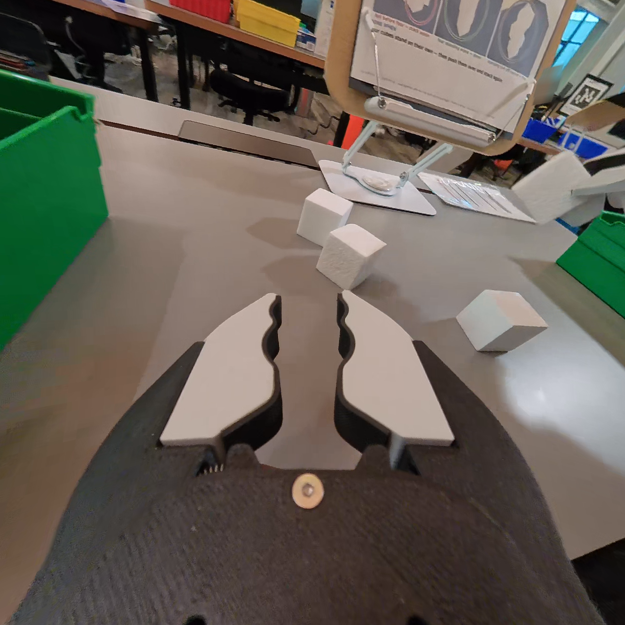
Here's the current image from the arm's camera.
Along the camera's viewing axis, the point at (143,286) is 228 mm out.
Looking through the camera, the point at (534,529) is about 48 mm away.
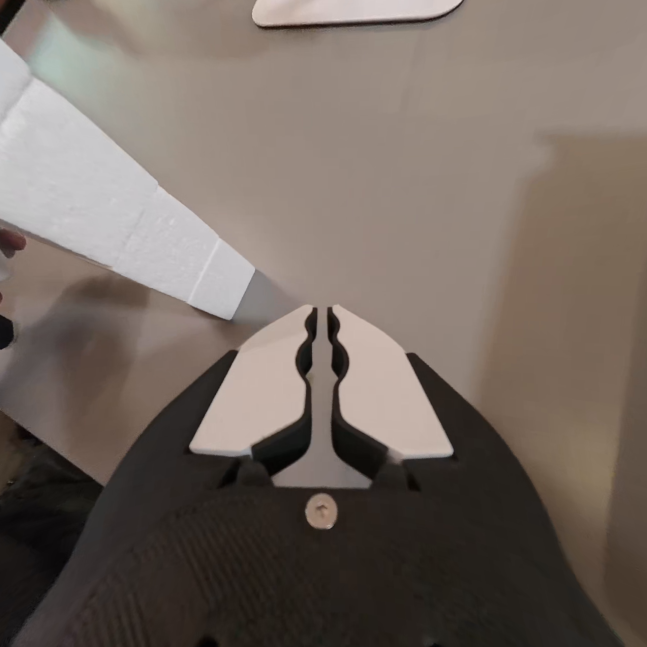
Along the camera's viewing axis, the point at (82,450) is 223 mm out.
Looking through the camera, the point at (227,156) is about 265 mm away.
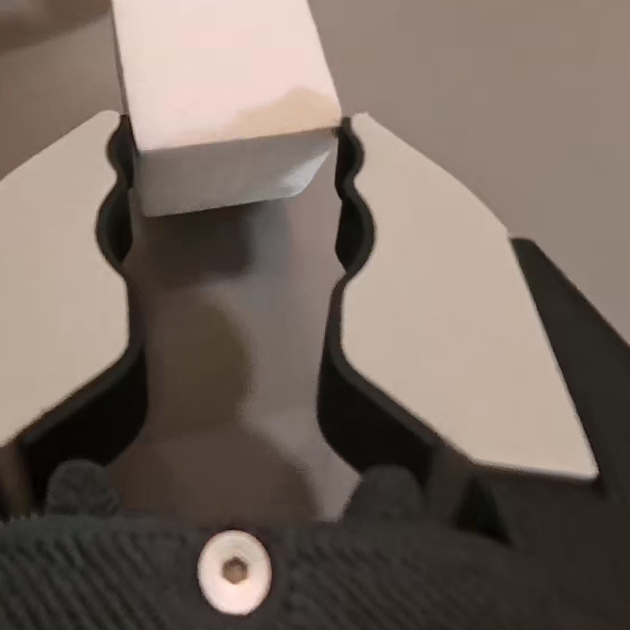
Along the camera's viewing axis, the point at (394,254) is 93 mm out.
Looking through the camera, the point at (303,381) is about 183 mm away.
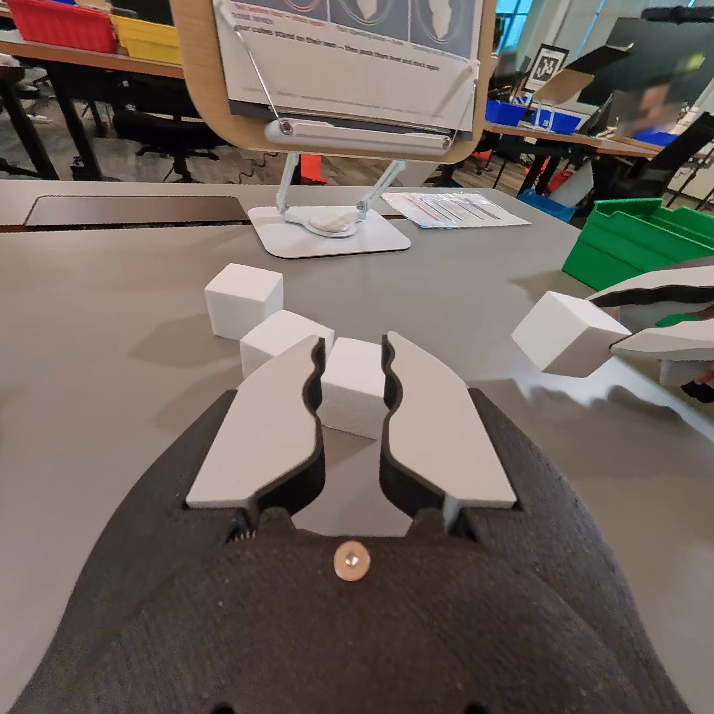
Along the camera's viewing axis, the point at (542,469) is 69 mm out.
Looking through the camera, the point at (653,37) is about 4194 mm away.
